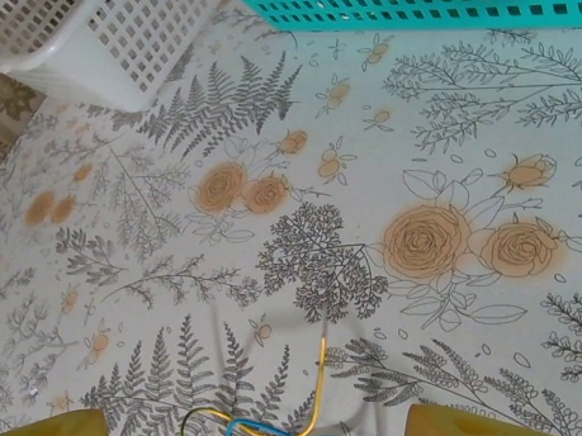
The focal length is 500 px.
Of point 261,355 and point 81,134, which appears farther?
point 81,134

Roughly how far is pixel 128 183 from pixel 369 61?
0.669ft

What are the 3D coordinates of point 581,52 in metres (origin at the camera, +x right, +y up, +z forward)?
(0.140, 0.080, 0.254)

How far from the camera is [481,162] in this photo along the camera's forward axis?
24.8cm

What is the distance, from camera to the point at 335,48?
34.8 centimetres

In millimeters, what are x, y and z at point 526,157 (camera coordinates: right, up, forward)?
(108, 27, 238)

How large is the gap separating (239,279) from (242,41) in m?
0.223

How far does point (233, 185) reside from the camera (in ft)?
1.071

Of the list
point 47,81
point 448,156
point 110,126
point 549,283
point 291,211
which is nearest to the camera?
point 549,283

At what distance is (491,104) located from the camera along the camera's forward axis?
0.263 meters

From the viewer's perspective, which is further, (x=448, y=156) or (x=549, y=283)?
(x=448, y=156)

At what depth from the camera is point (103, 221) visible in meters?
0.380

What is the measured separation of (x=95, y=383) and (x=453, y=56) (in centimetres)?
28.8

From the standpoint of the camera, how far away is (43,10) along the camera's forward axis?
0.535 meters

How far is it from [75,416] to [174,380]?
195mm

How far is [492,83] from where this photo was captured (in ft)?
0.884

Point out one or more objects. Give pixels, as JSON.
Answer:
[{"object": "yellowish wire", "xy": [320, 384]}]

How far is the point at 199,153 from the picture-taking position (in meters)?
0.363
